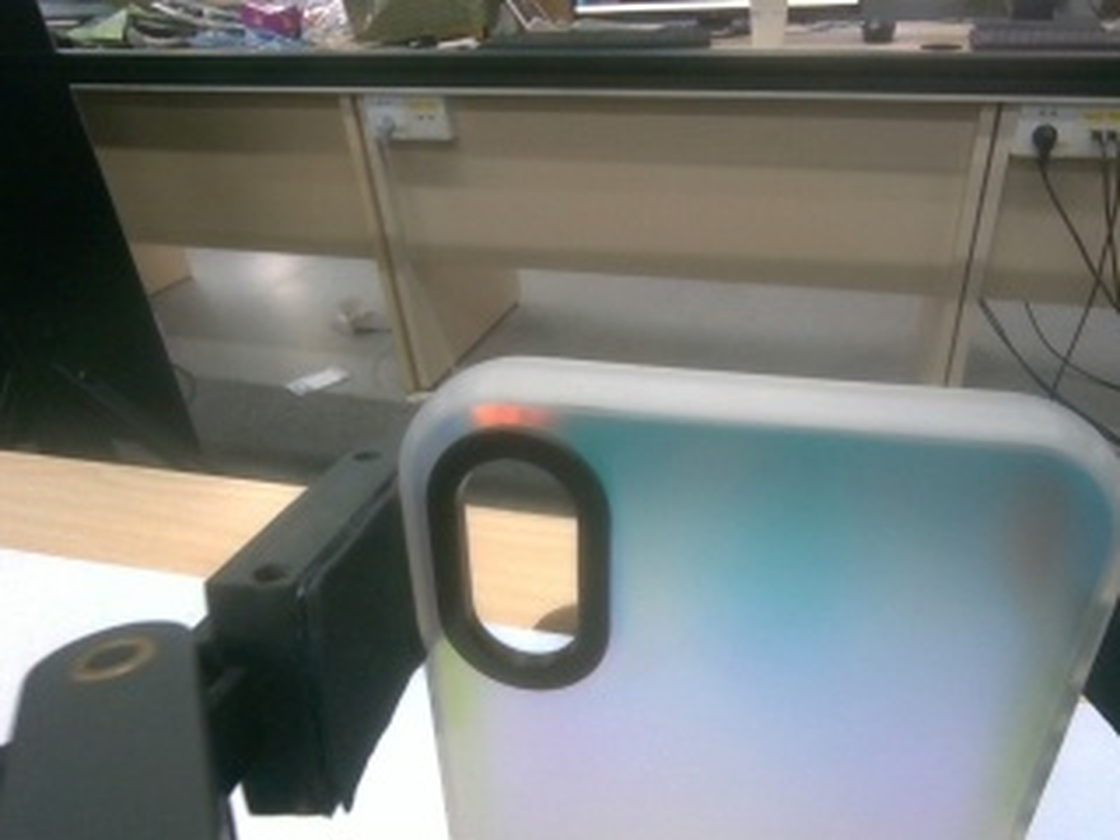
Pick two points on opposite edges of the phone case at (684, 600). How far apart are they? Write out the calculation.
Real size: about 7.1 cm
Opposite edges: (418, 600), (1111, 600)
Apparent size = 1111 - 418 = 693 px
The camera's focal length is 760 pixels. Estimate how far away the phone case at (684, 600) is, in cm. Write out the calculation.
Depth = focal length * real size / apparent size = 760 * 7.1 / 693 = 7.8 cm
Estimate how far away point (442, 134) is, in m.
1.47
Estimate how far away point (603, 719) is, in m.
0.09
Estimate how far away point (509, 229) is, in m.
1.57
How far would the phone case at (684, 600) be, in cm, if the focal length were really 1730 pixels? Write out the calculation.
Depth = focal length * real size / apparent size = 1730 * 7.1 / 693 = 17.7 cm
